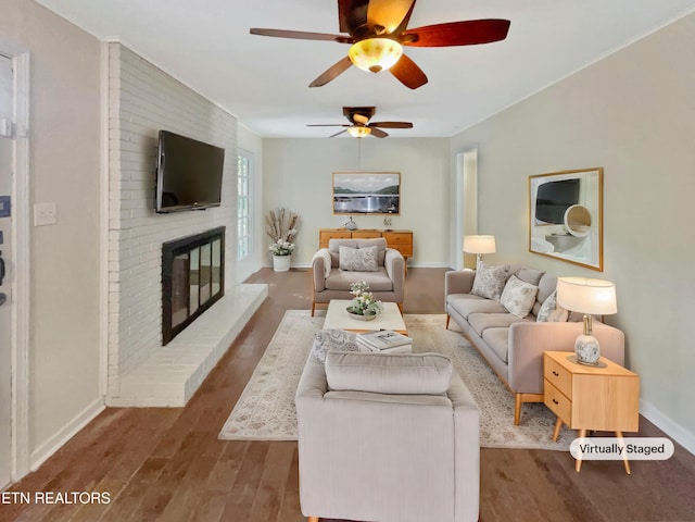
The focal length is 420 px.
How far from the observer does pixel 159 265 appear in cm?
365

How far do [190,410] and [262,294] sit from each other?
2950 mm

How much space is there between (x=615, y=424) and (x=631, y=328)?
960 mm

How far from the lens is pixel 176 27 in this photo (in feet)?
9.20

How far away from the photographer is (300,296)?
250 inches

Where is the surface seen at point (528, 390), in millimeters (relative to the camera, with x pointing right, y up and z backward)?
(1201, -862, -2795)

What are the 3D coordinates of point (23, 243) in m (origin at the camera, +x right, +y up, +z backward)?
(-1.69, 0.09, -2.20)

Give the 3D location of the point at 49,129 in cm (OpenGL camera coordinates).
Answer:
(-168, 74, -238)

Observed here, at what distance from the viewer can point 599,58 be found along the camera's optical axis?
3311 mm

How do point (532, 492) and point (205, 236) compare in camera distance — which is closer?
point (532, 492)

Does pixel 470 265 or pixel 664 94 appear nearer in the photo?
pixel 664 94

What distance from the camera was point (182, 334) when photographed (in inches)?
158

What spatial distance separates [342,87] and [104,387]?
3463 millimetres

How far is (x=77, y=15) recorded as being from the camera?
2547 millimetres

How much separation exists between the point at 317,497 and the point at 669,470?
6.51ft

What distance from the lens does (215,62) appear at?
3.55 meters

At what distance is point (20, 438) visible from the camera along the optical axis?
2213mm

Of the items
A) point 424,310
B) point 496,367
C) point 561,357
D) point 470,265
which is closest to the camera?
point 561,357

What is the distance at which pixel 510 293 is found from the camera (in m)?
3.94

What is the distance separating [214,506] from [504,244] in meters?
4.57

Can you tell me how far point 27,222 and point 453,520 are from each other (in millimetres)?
2533

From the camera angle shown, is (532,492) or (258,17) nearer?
(532,492)

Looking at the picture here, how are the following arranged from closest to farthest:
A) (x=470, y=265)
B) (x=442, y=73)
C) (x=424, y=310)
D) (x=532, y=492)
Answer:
(x=532, y=492)
(x=442, y=73)
(x=424, y=310)
(x=470, y=265)
